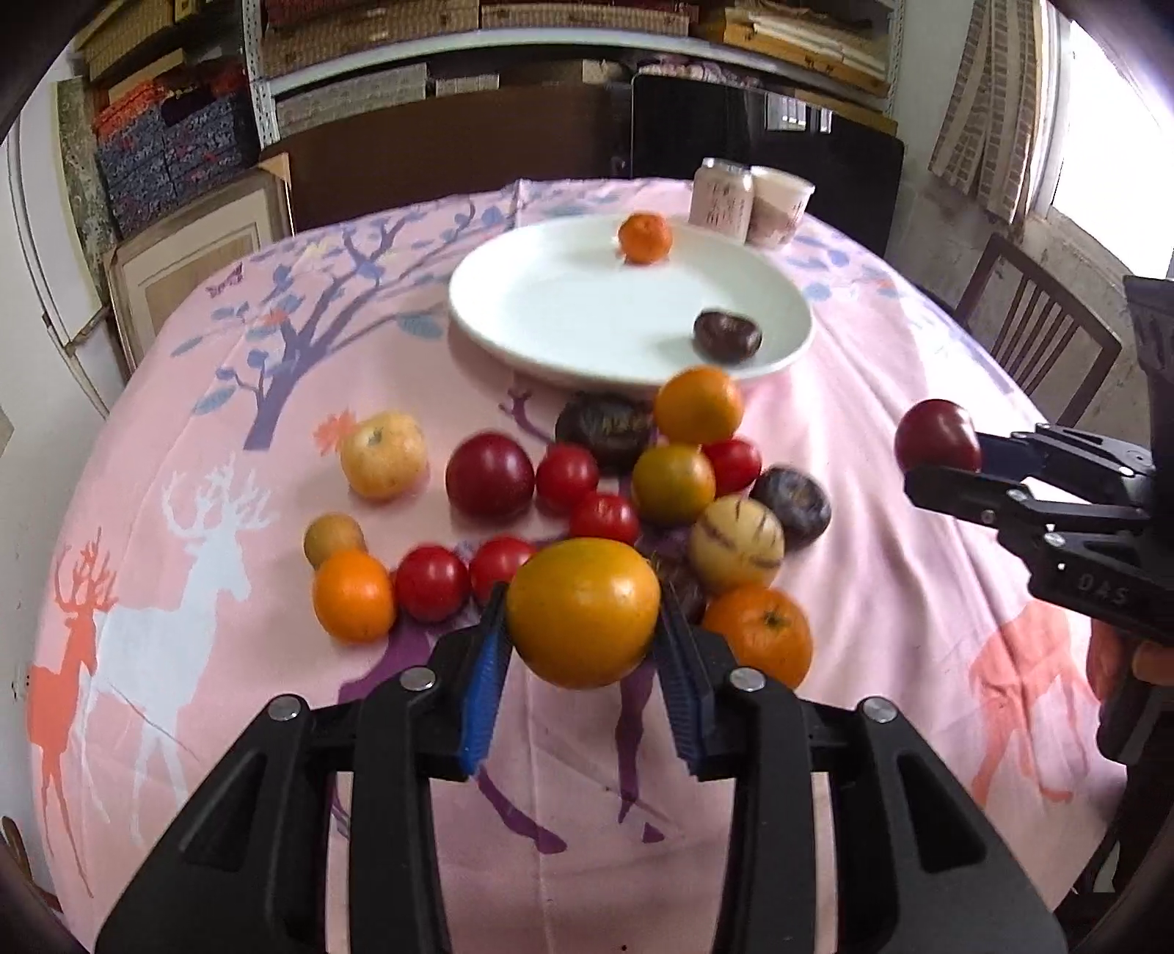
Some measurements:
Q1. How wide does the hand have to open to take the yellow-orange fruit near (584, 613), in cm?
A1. Close to 3.5 cm.

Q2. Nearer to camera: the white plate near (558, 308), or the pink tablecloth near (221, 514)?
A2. The closer one is the pink tablecloth.

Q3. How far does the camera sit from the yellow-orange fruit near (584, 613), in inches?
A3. The camera is 3.7 in from the yellow-orange fruit near (584, 613).

